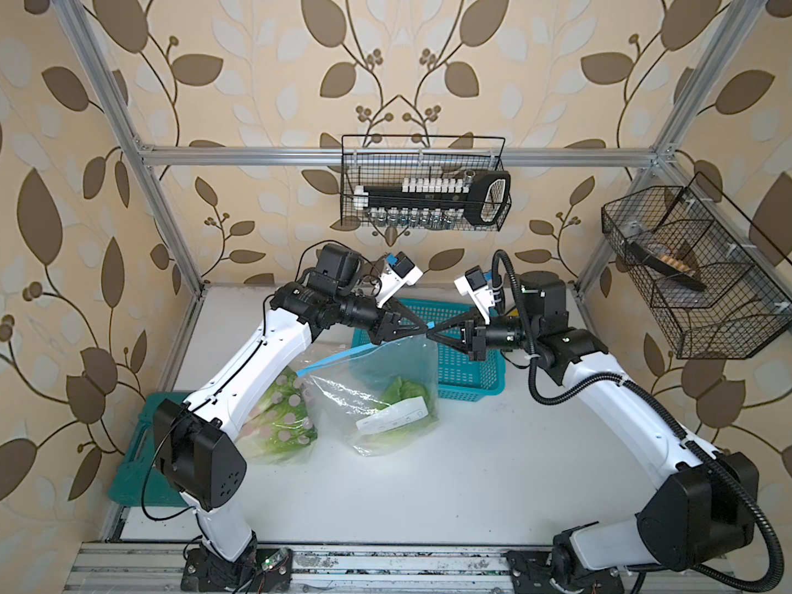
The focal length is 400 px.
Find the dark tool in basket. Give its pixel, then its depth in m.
(685, 279), 0.764 m
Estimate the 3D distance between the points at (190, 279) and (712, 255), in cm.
127.0
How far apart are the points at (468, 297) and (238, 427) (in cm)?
40.3
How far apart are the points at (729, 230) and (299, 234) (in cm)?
93.5
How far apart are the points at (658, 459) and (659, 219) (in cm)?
65.0
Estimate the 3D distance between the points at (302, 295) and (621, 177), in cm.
88.9
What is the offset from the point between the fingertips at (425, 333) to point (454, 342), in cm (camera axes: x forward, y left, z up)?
-0.7, -4.9, -1.5
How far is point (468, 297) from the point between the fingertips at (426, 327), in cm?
9.4
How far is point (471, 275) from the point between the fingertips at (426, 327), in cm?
12.2
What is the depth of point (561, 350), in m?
0.57
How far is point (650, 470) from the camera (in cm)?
46.5
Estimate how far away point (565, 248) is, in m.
1.15
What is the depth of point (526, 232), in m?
1.11
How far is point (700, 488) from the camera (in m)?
0.41
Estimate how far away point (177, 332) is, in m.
1.19
